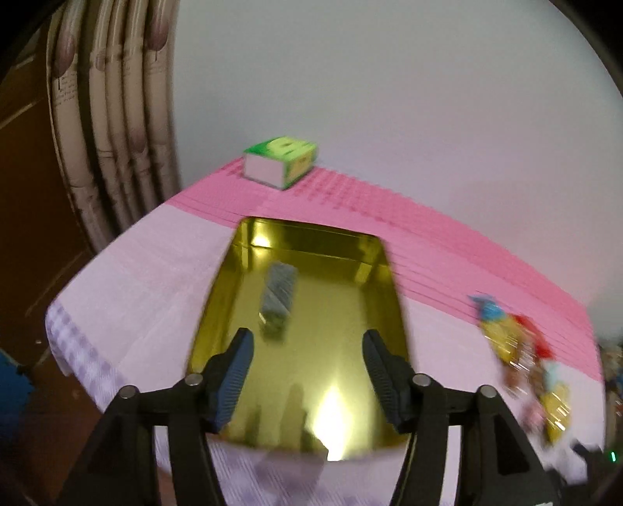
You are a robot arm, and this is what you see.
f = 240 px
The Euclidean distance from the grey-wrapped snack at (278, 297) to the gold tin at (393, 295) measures 115 mm.
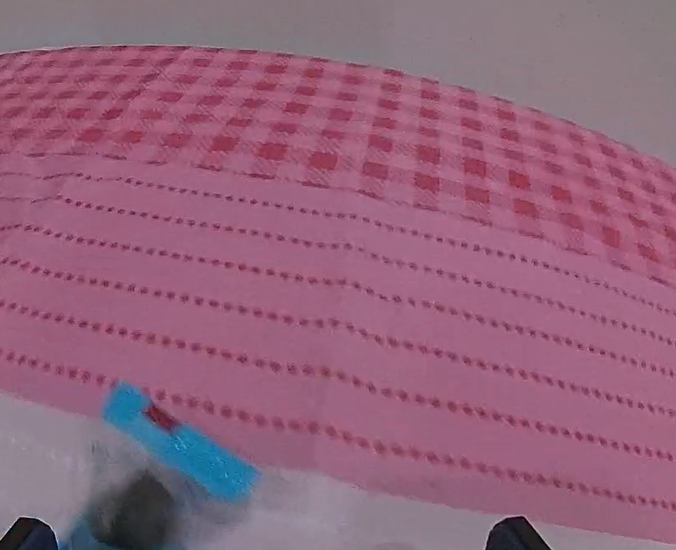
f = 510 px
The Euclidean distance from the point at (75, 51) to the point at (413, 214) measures 313 mm.
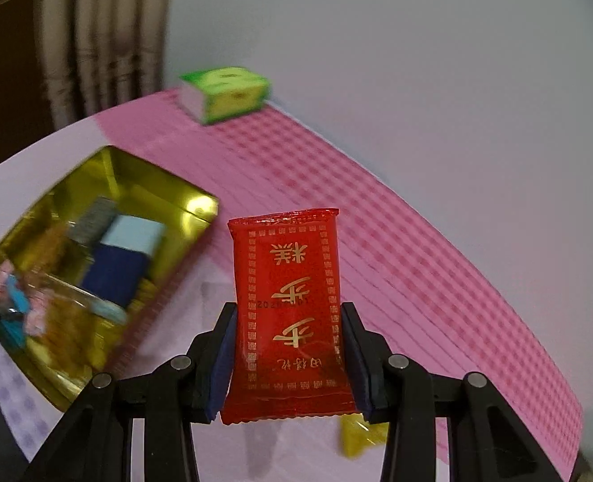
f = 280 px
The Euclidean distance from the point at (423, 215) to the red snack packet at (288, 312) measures 375 mm.
